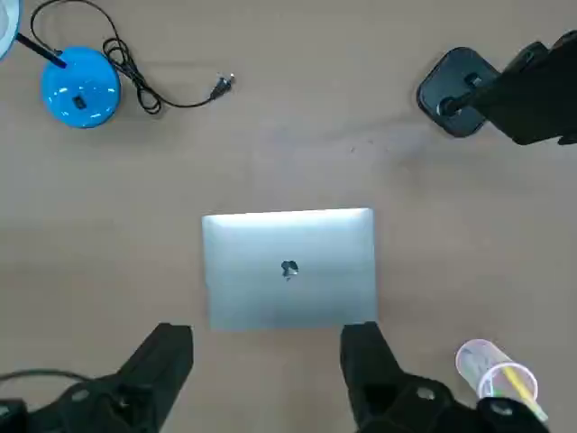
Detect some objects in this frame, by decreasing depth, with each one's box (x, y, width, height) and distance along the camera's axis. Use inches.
silver laptop: [202, 208, 176, 122]; 24.5 in
blue desk lamp: [0, 0, 120, 128]; 23.9 in
clear plastic cup: [455, 339, 83, 65]; 21.8 in
yellow pen: [502, 366, 46, 56]; 21.5 in
black stand: [15, 32, 52, 37]; 21.0 in

